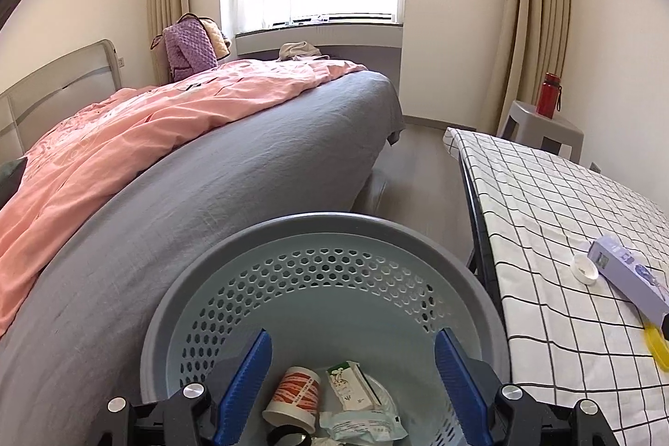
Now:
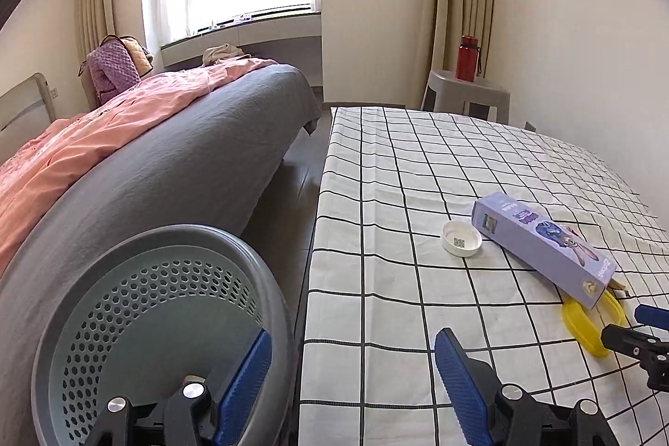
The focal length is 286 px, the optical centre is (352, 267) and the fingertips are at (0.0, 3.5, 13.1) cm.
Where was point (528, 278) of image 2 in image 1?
[624, 307]
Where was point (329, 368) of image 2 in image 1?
[533, 358]
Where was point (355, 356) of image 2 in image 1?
[545, 350]
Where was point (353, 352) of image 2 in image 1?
[543, 347]
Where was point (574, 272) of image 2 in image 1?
[658, 305]
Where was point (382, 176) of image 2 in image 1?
[519, 205]
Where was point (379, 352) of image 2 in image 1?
[556, 348]
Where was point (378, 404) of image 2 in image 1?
[560, 386]
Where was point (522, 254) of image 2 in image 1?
[623, 288]
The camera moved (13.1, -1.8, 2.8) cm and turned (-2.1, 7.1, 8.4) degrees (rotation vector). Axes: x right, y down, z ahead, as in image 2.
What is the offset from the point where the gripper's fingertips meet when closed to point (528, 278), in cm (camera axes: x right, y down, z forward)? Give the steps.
Same point in image 1: (624, 307)
Lens distortion: too large to triangulate
Estimated depth ≈ 22.7 cm
Right of the camera ≈ 16.1 cm
Down from the camera ≈ 0.9 cm
Offset = (right, down, depth) − fingertips = (16.1, 0.9, 22.7) − (0.0, 3.5, 13.1) = (16.1, -2.6, 9.6) cm
Between the fingers? no
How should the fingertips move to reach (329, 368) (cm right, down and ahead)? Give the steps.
Same point in image 1: (533, 358)
Lens distortion: too large to triangulate
Estimated depth ≈ 16.1 cm
Right of the camera ≈ -1.4 cm
Down from the camera ≈ 6.0 cm
Offset = (right, down, depth) − fingertips = (-1.4, 6.0, 16.1) − (0.0, 3.5, 13.1) = (-1.4, 2.5, 3.0) cm
Between the fingers? no
